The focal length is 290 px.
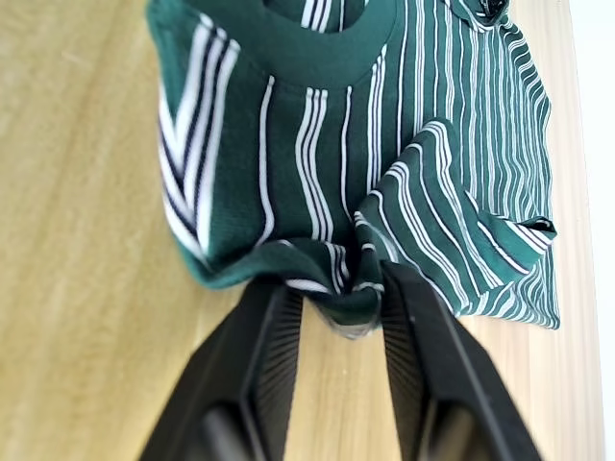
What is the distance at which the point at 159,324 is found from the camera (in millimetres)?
99

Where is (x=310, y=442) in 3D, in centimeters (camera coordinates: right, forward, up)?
(-0.1, 12.7, -8.6)

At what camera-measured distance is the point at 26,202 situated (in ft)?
0.268

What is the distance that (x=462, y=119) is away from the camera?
0.220 m

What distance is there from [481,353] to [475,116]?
0.234 meters

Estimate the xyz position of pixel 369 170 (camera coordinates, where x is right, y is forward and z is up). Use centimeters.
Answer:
(2.9, 14.7, 3.8)

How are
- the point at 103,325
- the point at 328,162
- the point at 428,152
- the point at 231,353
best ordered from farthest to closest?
the point at 428,152
the point at 328,162
the point at 103,325
the point at 231,353

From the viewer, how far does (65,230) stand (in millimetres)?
87

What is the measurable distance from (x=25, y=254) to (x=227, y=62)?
0.289 ft

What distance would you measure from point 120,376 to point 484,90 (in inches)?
12.38

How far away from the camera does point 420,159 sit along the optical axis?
6.49 inches

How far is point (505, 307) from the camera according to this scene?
0.242 meters

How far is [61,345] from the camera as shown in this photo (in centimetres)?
8.4

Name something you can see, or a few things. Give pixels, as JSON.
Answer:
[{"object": "T-shirt", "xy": [332, 279]}]

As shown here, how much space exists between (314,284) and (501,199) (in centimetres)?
25.0

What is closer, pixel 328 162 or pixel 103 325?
pixel 103 325

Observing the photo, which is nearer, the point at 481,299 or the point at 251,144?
the point at 251,144

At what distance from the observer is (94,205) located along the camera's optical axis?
0.301 feet
